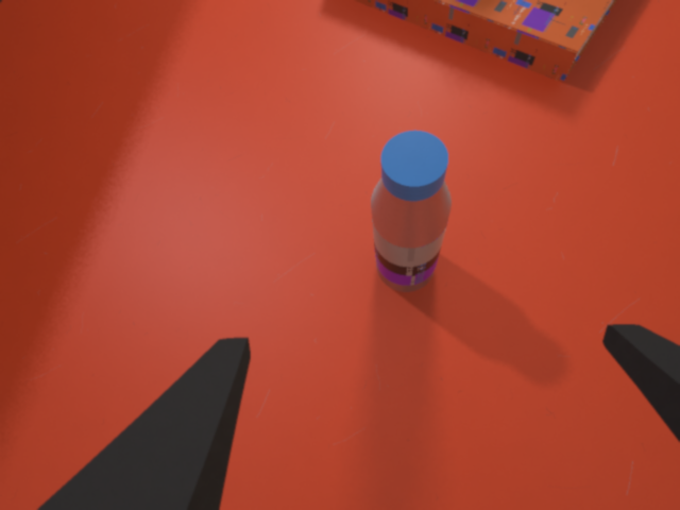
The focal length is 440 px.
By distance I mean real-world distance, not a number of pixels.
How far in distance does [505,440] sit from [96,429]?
267 mm

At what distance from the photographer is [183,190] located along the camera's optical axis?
363 millimetres

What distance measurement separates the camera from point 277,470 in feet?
0.90

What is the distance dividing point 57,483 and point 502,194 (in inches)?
14.38

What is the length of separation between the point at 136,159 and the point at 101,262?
9.7 cm

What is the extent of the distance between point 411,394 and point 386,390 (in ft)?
0.05

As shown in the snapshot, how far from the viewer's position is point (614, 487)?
25.1 centimetres

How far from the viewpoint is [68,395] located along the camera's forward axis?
1.006 feet

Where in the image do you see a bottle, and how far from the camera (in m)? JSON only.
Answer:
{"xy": [410, 209], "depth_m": 0.210}

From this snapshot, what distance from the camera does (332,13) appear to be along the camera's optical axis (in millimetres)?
423

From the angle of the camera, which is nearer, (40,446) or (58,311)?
(40,446)

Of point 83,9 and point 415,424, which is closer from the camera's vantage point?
point 415,424

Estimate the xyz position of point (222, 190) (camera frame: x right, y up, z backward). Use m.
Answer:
(-0.096, 0.053, -0.358)

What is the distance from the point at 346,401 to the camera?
28.5 centimetres

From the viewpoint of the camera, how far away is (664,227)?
30.6 centimetres

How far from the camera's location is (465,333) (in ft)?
0.96

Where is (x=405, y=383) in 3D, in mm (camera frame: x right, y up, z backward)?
(43, -84, -285)

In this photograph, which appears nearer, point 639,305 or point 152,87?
point 639,305
